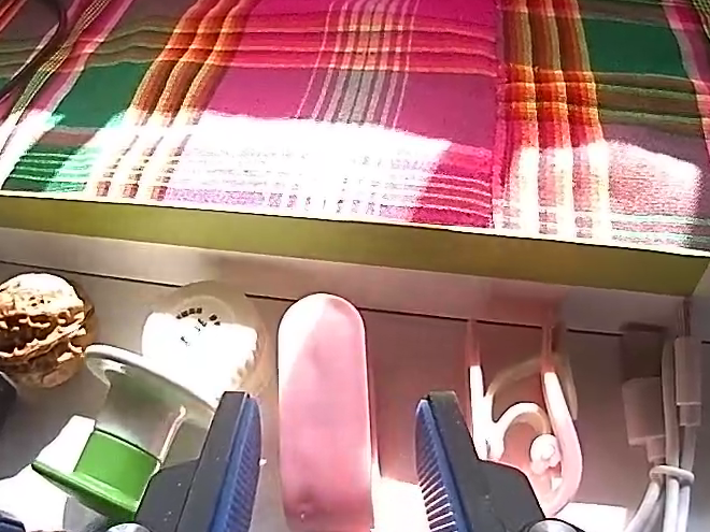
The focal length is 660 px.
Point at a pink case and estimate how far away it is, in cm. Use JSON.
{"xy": [321, 343], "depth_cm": 13.1}
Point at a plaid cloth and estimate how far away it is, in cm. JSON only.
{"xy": [571, 47], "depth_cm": 21.9}
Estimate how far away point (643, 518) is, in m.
0.117
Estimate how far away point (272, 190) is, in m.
0.190
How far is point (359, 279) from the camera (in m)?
0.150
